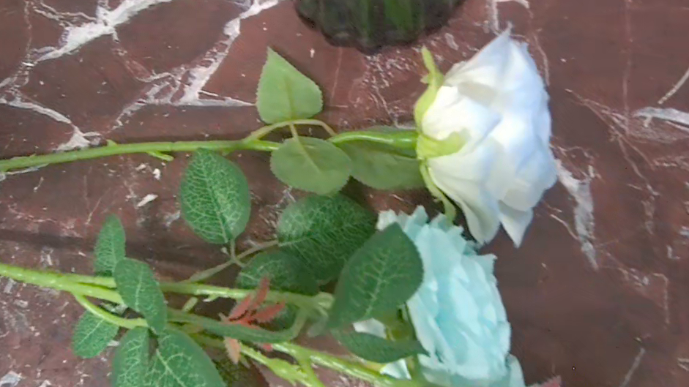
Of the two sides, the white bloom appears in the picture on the right.
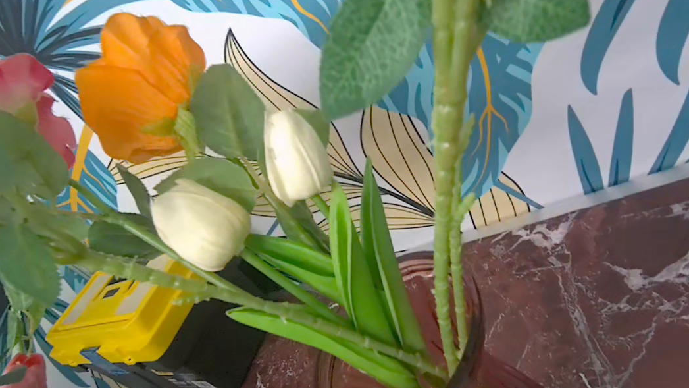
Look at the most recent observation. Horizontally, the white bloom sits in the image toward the left.
